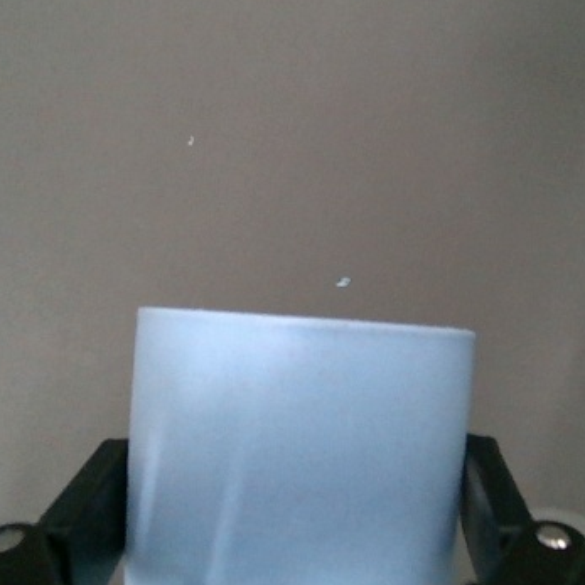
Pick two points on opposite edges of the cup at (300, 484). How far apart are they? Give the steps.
Actual span ≈ 6.8 cm
Endpoints: (128, 473), (457, 494)
Span in pixels = sqrt((457 - 128)^2 + (494 - 473)^2) = 330 px
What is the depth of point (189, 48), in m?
0.486
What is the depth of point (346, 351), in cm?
12.1
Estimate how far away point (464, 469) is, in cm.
14.4
